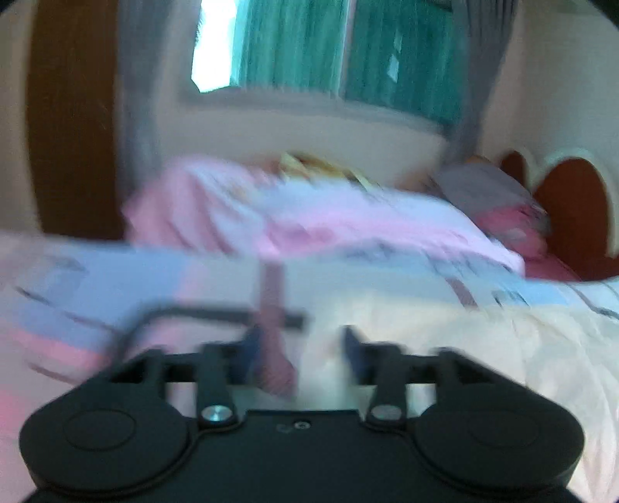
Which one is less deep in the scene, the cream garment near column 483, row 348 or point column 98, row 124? The cream garment near column 483, row 348
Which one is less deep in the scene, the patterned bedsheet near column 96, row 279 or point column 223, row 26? The patterned bedsheet near column 96, row 279
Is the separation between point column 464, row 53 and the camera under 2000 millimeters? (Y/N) Y
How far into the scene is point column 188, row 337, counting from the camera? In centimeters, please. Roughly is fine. Approx. 23 centimeters
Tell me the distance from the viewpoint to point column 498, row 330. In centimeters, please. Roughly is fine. Approx. 25 centimeters
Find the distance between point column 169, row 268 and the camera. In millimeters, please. Approx. 308 millimeters
